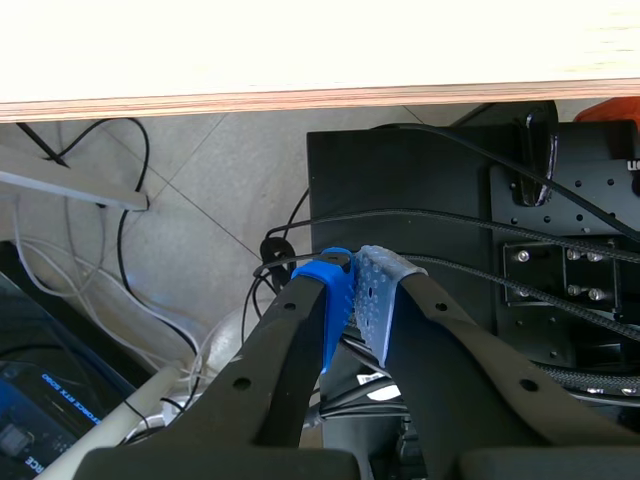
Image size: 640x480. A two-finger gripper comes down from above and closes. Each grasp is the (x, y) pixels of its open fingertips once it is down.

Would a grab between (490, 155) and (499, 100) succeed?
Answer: No

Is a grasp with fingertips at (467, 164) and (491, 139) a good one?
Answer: Yes

